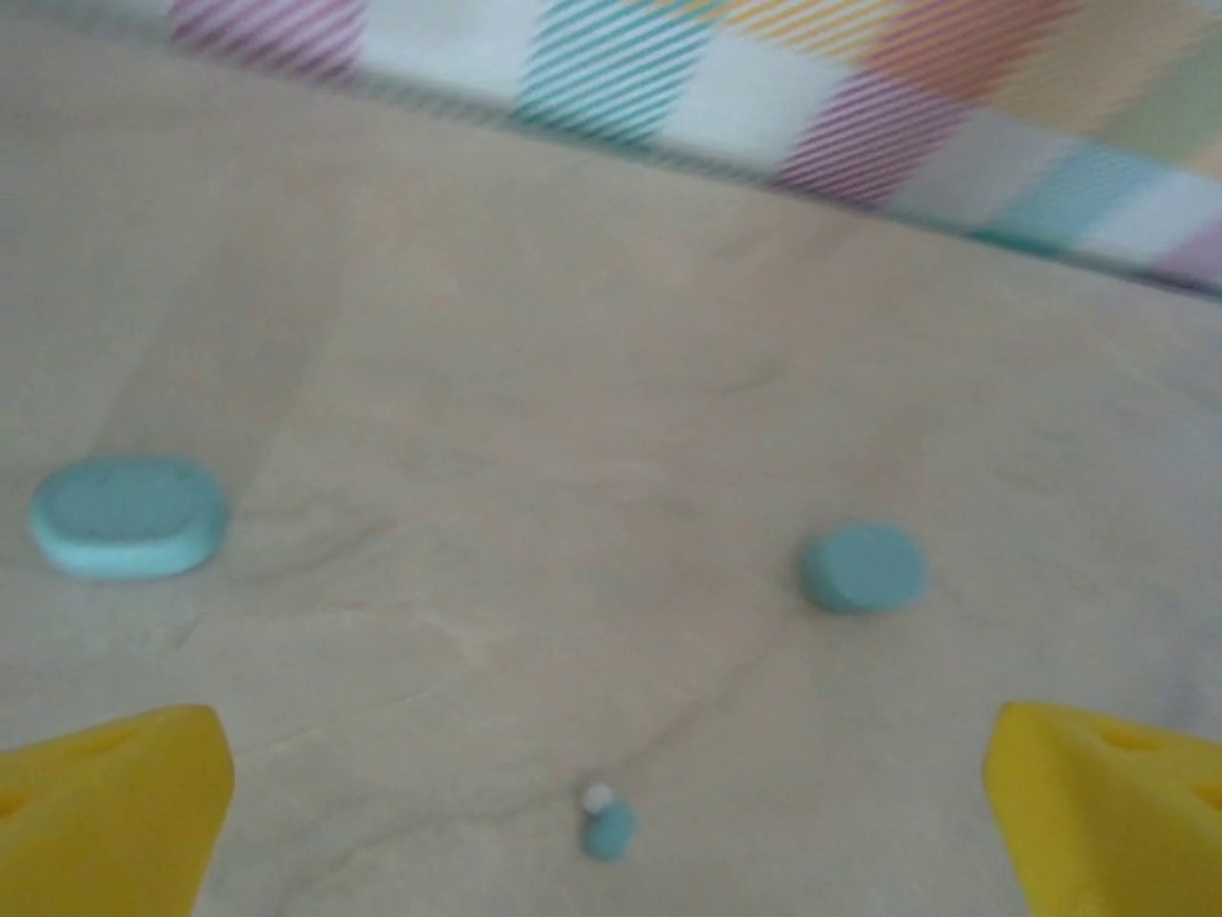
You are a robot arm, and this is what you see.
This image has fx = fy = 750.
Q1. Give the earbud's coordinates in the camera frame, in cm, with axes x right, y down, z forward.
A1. 0.3, 14.0, 28.5

